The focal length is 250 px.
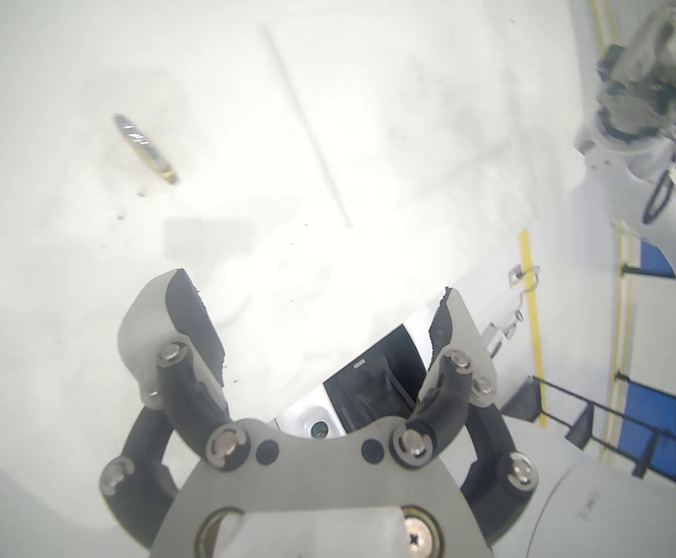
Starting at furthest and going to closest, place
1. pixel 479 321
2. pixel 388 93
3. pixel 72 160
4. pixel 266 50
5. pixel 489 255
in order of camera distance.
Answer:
pixel 479 321 > pixel 489 255 > pixel 388 93 > pixel 266 50 > pixel 72 160

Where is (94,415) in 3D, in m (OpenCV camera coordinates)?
(-0.205, 0.119, 0.206)

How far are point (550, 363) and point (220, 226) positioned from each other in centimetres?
283.8

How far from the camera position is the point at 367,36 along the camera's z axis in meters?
0.24

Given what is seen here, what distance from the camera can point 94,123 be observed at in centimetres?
17.3

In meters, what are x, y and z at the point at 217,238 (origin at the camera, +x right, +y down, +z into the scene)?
(-0.098, -0.036, 0.225)

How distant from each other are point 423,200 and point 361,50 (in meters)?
0.17

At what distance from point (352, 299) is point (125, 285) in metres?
0.22

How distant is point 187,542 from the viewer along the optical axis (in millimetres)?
45

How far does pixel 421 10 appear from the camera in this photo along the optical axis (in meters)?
0.26

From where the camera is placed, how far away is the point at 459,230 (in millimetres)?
356

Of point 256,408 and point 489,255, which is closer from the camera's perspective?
point 256,408

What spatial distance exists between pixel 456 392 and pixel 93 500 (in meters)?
0.35

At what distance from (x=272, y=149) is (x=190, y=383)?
0.709ft

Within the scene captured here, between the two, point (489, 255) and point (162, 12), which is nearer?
point (162, 12)

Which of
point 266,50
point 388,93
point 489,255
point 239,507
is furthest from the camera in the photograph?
point 489,255

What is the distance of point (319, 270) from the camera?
0.897ft

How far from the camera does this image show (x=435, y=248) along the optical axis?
0.34 m

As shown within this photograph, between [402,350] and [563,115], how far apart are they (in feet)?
2.10

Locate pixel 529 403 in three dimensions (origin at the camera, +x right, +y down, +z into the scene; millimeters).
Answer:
(1615, 993, 1921)

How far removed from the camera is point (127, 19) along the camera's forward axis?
0.544ft

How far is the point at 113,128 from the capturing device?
0.18m

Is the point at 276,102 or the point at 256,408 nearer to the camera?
the point at 276,102
